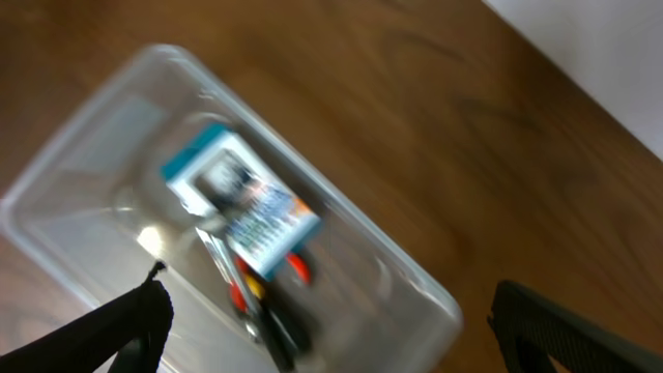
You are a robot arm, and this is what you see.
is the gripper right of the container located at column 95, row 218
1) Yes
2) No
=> 1
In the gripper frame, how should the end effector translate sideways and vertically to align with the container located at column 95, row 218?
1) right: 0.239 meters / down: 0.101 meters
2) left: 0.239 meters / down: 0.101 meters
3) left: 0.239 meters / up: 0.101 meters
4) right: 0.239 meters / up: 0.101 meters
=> 2
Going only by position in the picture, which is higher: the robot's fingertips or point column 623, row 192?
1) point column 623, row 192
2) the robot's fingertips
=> 1
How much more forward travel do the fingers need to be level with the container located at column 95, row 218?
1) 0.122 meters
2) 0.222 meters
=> 2
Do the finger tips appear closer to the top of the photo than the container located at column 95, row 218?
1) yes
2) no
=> 2
